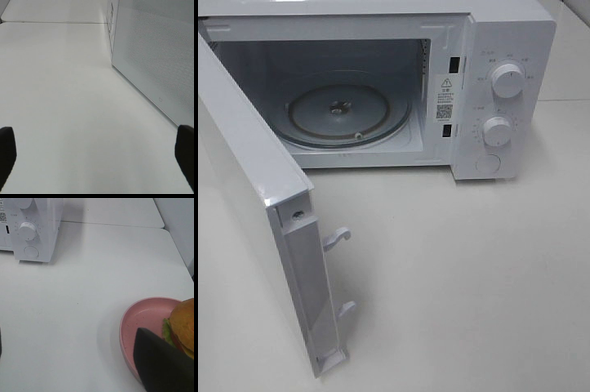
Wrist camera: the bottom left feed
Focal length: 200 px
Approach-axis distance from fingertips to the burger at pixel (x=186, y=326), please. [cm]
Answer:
16.1 cm along the approach axis.
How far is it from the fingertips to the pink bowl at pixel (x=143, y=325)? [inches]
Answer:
I'd put it at 12.1 in.
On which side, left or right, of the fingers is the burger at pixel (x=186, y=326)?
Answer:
Right.
